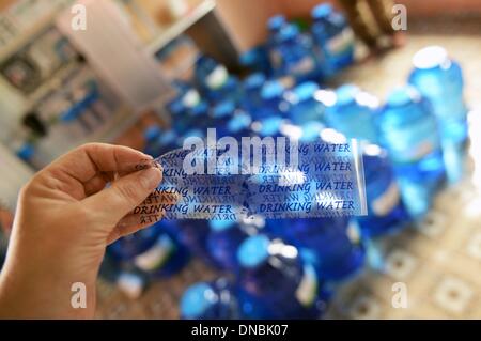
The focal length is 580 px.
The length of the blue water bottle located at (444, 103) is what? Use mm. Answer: 330
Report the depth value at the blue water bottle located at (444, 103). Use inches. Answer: 57.1
